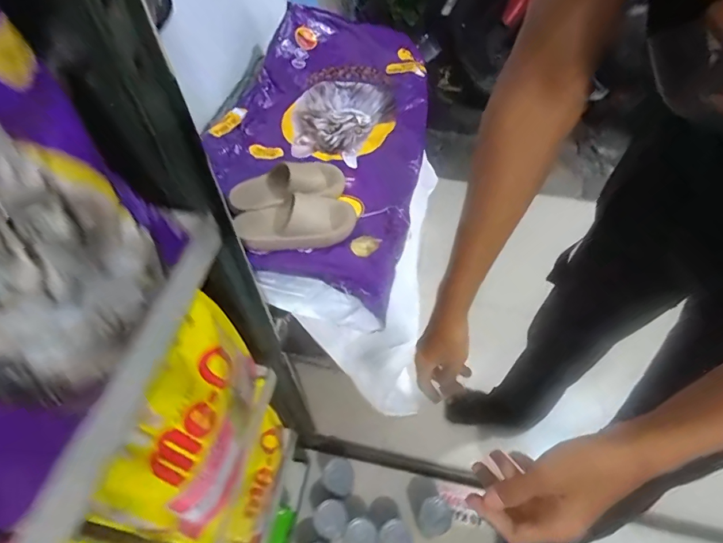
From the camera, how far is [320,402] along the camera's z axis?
3.965 ft

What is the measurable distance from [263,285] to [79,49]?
567 millimetres

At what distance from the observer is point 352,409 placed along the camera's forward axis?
121.4 cm

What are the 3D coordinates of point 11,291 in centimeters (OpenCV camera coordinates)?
(-15.9, 0.9, 20.3)

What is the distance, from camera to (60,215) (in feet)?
0.73

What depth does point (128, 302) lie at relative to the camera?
247mm

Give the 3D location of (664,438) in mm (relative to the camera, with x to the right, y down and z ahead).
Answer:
(234, 128, 321)

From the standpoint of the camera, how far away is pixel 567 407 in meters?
1.15

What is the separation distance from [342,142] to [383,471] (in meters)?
0.85

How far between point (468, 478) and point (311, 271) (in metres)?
0.67

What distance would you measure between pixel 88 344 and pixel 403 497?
1.00 metres

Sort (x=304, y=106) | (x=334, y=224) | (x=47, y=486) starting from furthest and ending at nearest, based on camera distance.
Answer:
(x=304, y=106) → (x=334, y=224) → (x=47, y=486)

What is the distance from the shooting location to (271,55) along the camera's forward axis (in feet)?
3.83

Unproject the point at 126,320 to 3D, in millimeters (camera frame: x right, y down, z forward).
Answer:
(-131, 27, 247)

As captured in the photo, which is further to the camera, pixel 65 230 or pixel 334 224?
pixel 334 224

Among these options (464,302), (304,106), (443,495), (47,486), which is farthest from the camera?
(304,106)

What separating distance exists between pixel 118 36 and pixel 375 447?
1.08m

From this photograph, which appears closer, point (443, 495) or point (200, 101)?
point (443, 495)

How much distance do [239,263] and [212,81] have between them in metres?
1.38

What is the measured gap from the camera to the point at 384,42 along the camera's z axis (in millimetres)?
1214

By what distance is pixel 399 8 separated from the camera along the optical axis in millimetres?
2110

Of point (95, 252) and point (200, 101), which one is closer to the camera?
point (95, 252)

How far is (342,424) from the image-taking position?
1186 mm
